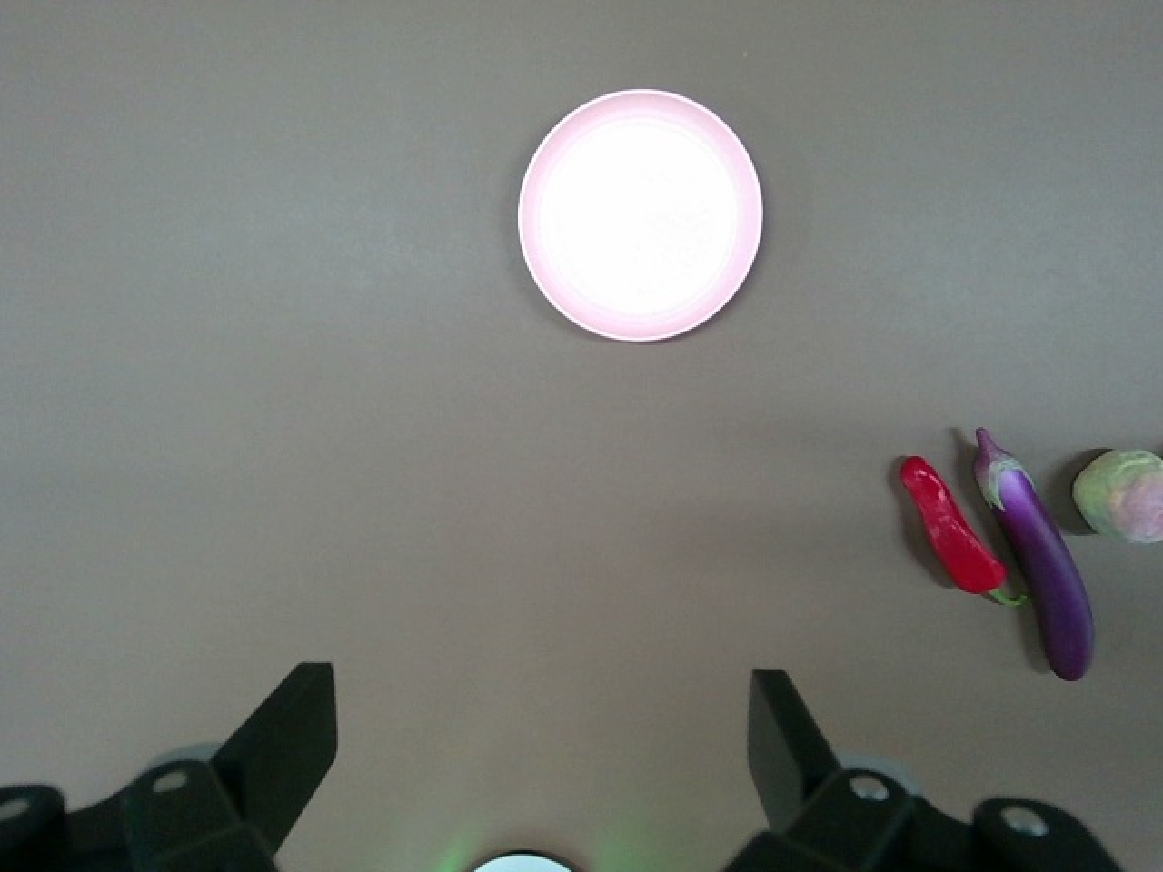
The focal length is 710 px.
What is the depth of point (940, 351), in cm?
60.7
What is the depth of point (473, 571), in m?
0.66
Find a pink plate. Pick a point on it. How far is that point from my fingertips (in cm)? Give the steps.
Where the fingertips would meet: at (543, 710), depth ≈ 16.4 cm
Pink plate: at (640, 215), depth ≈ 58.6 cm
Ahead = object depth − fingertip depth = 58.6 − 16.4 = 42.2 cm
Right of the fingertips ≈ 5.5 cm
Down from the fingertips ≈ -25.3 cm
Straight-line distance = √(ahead² + right² + down²) = √(42.2² + 5.5² + (-25.3)²) = 49.5 cm
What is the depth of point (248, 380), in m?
0.63
